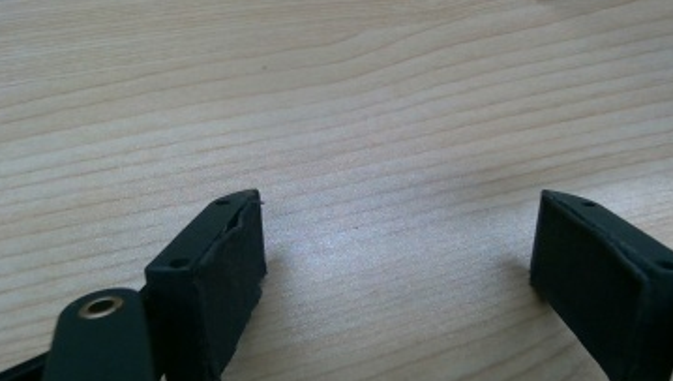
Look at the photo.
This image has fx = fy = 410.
Input: How far away from the viewer does the point at <51, 228> sit?
Output: It's 11.6 cm away.
Input: How far away from the viewer does the point at <477, 76> sit?
Output: It's 13.8 cm away.
Input: How far away from the viewer does the point at <407, 121> sit?
Output: It's 12.9 cm away.
